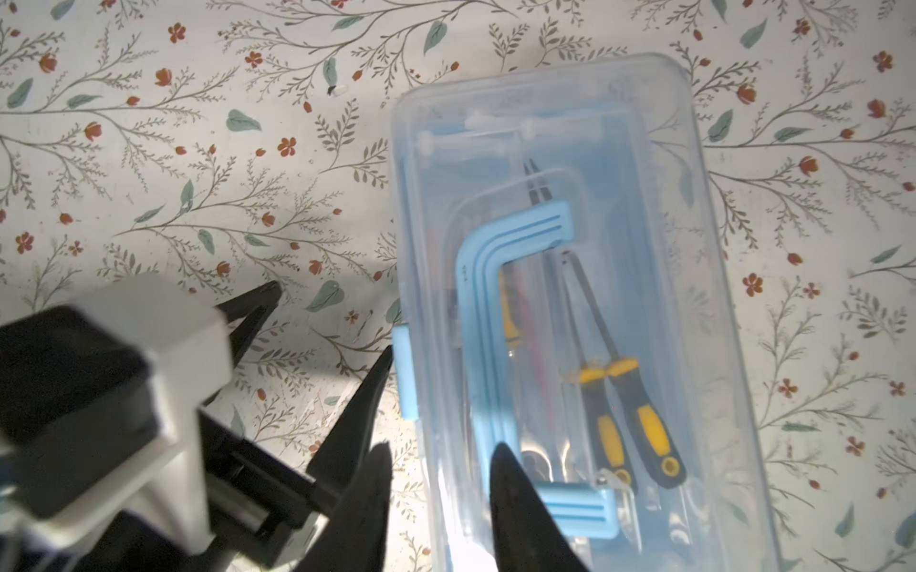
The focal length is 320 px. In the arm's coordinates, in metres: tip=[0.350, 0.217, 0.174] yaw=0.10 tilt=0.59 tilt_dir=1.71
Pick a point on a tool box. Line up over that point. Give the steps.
Tool box: pixel (504, 354)
Spot straight below the gripper: (444, 372)
Error right in the picture ≈ 0.028 m
Error up in the picture ≈ 0.024 m
Picture right, in the arm's axes = (cos(yaw), sin(yaw)) = (cos(0.10), sin(0.10)) = (0.995, 0.100)
Picture up, in the arm's axes = (-sin(yaw), cos(yaw)) = (-0.100, 0.995)
Move = error right · picture right + error up · picture up = 0.028 · (0.995, 0.100) + 0.024 · (-0.100, 0.995) = (0.025, 0.027) m
New position = tip + move = (0.350, 0.217) + (0.025, 0.027) = (0.375, 0.244) m
Distance to move = √(0.025² + 0.027²) = 0.037 m
Already lined up (within 0.02 m)? 0.037 ≥ 0.02, so no
